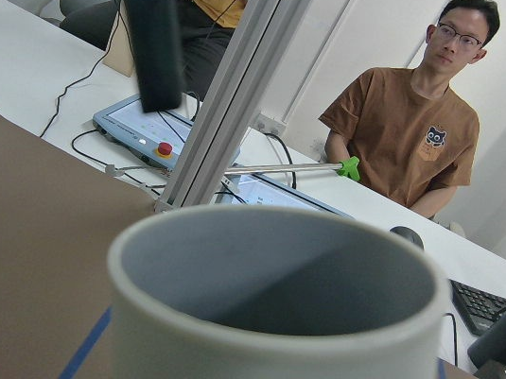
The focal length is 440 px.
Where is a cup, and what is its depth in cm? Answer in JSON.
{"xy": [229, 291], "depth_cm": 15.0}
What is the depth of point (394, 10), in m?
2.180
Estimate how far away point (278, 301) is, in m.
0.152
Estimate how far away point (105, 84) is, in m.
1.136
